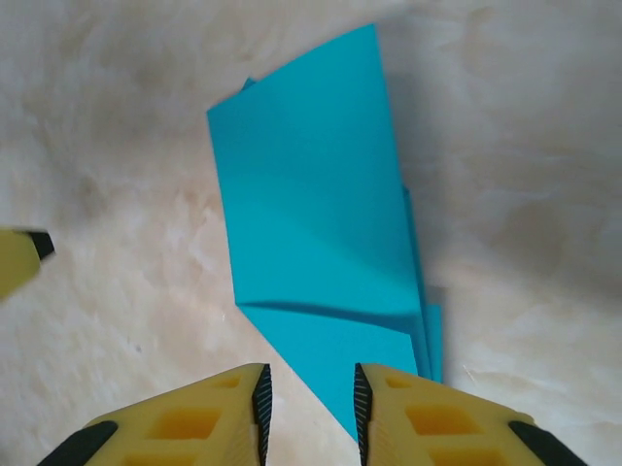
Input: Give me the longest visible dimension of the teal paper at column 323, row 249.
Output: close to 16.3 centimeters
